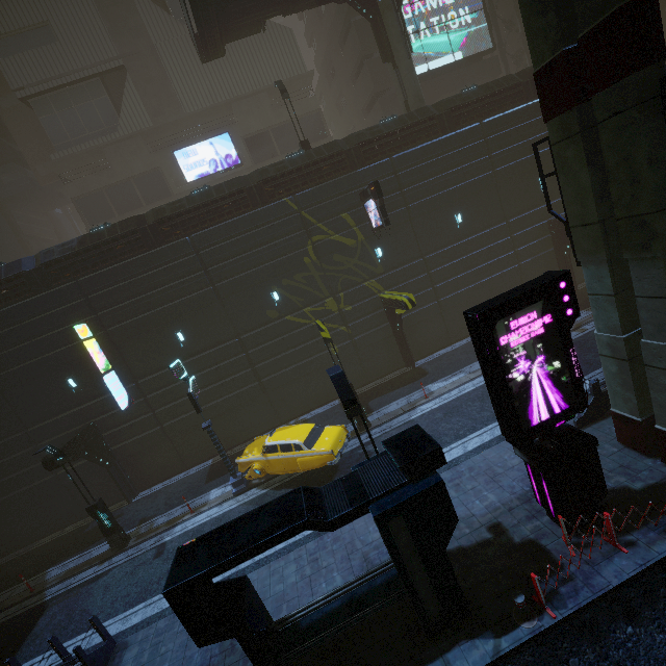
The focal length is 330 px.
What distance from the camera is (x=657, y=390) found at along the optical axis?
26.3 feet

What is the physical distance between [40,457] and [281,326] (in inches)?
576

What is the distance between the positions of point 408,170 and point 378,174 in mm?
1847

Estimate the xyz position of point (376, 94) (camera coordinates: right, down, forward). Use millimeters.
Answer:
(3850, -21292, 29688)

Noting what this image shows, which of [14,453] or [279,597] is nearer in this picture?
[279,597]

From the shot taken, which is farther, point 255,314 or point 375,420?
point 255,314

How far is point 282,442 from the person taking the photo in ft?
44.7

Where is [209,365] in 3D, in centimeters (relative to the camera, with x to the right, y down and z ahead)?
(-697, 185, 1883)

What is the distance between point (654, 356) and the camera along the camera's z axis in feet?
25.4

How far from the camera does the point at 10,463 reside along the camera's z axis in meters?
17.6

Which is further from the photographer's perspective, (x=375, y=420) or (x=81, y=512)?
(x=81, y=512)

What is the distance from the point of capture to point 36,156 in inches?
1209

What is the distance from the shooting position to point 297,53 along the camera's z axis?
30.8 metres

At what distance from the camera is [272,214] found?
18.2m

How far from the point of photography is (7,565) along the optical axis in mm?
17297

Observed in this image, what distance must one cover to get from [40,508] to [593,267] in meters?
27.3

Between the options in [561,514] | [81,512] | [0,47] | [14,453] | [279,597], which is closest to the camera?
[561,514]

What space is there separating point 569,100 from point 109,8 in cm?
3820

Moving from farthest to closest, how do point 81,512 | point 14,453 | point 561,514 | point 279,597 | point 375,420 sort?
1. point 81,512
2. point 14,453
3. point 375,420
4. point 279,597
5. point 561,514

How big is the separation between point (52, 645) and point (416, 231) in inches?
892

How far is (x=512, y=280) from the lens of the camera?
2183cm

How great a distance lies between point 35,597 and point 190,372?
1098 cm

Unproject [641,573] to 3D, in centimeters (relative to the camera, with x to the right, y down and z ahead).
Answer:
(636, 497, 687)
